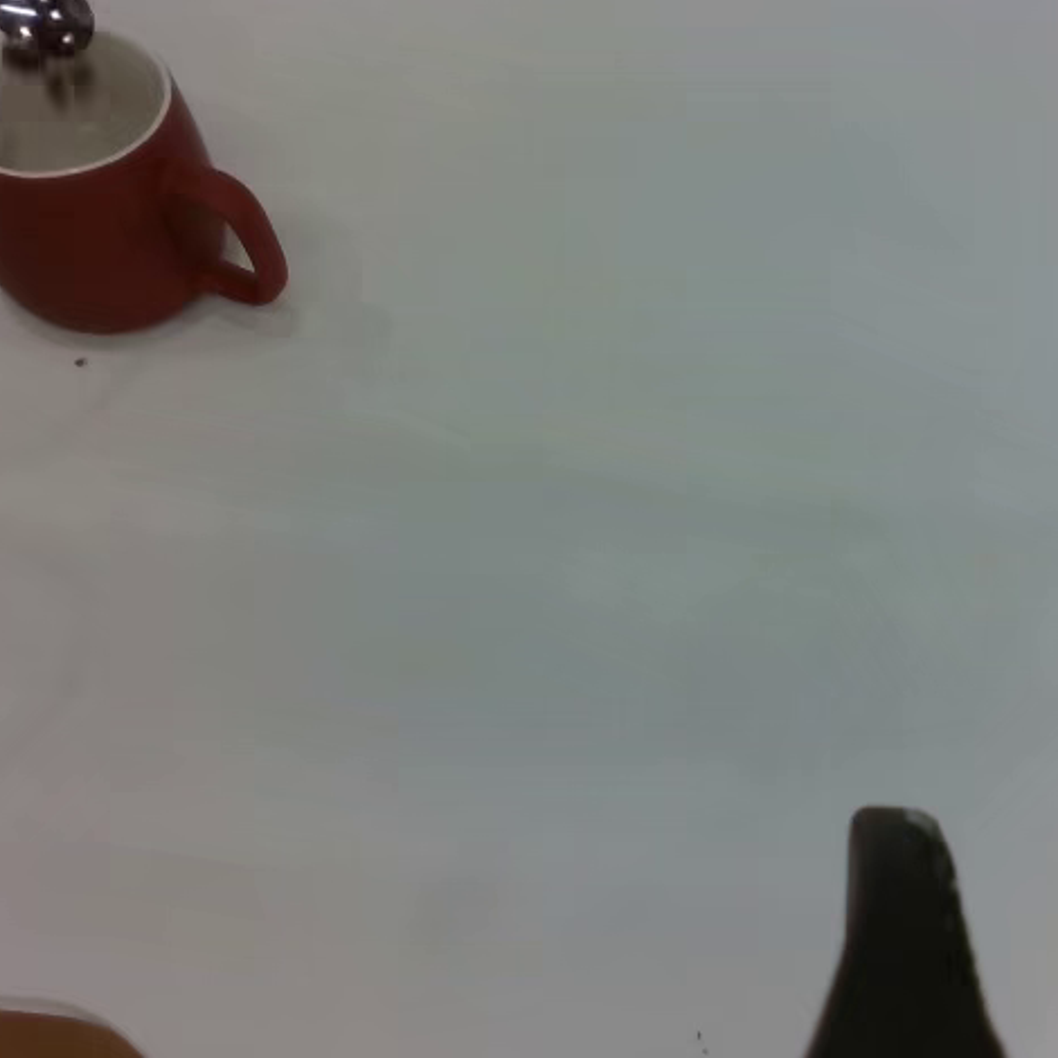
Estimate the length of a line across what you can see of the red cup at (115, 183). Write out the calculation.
Actual size ≈ 10.0 cm
Opposite edges: (90, 50), (142, 324)
Size in the image = √((142 − 90)² + (324 − 50)²) = 279 px
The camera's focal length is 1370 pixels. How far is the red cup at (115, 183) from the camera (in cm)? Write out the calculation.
Distance = focal length × actual size / size in the image = 1370 × 10.0 / 279 = 49.1 cm
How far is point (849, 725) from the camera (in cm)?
48.5
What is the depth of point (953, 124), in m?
0.638
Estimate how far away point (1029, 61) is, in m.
0.663
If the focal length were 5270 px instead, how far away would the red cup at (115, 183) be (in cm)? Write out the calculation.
Distance = focal length × actual size / size in the image = 5270 × 10.0 / 279 = 188.9 cm
